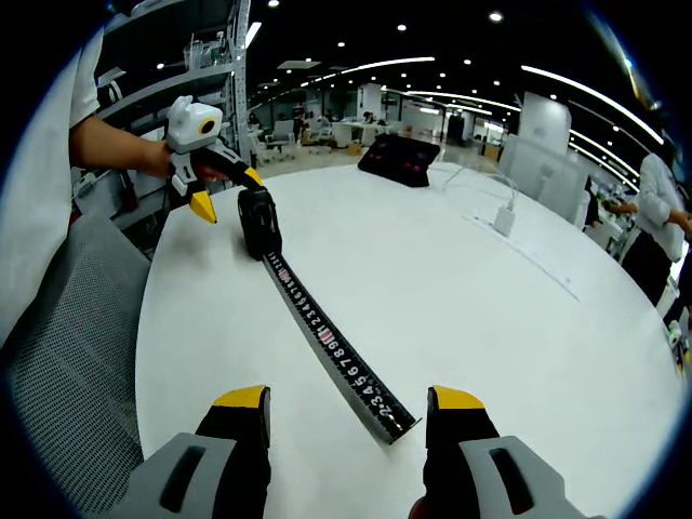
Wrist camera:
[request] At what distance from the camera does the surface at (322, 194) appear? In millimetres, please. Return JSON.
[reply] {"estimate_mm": 489}
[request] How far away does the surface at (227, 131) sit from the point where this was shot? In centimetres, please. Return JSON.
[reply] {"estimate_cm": 96.0}
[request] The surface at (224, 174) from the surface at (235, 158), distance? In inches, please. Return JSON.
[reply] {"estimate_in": 1.2}
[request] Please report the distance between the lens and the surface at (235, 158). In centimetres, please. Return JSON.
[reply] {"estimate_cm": 29.1}
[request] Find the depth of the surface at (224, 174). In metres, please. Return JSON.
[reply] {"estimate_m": 0.290}
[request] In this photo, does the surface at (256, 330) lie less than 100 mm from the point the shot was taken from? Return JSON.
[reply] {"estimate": false}
